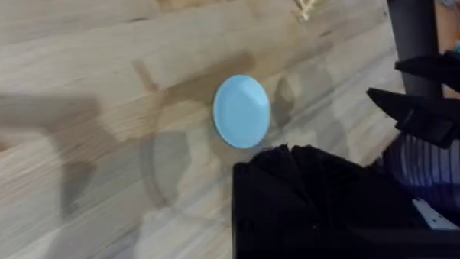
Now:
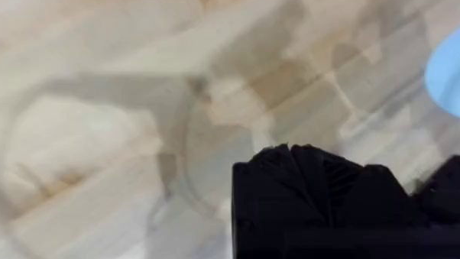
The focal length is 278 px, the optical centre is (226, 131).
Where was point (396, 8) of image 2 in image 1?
[308, 44]
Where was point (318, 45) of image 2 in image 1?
[251, 60]
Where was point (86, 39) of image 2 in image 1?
[37, 6]
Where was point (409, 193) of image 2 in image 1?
hidden
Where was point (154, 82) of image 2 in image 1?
[104, 63]
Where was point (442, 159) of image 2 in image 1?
hidden
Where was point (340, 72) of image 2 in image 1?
[266, 85]
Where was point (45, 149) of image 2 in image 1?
out of view
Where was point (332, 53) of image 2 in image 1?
[261, 69]
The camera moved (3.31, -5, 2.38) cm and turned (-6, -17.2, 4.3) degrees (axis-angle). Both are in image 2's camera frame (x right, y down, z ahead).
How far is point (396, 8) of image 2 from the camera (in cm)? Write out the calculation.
In image 1: (308, 44)
Lens distortion: small
Corrected for the turn = (308, 44) rotated by (6, 17.2, -4.3) degrees = (408, -16)
Parallax in y = -16 − 8 = -24 px
Pixels from centre = -16 − 131 = -147 px
Depth = (focal length × move down − pixels from centre × move ahead) ÷ parallax = (278 × (-5) − (-147) × 2.38) ÷ (-24) = (-1390 − (-349.86)) ÷ (-24) = -1040.14 ÷ (-24) = 43.3 cm
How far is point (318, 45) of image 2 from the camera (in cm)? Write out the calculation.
In image 1: (251, 60)
Lens distortion: small
Corrected for the turn = (251, 60) rotated by (6, 17.2, -4.3) degrees = (335, 16)
Parallax in y = 16 − 45 = -29 px
Pixels from centre = 16 − 131 = -115 px
Depth = (focal length × move down − pixels from centre × move ahead) ÷ parallax = (278 × (-5) − (-115) × 2.38) ÷ (-29) = (-1390 − (-273.7)) ÷ (-29) = -1116.3 ÷ (-29) = 38.5 cm
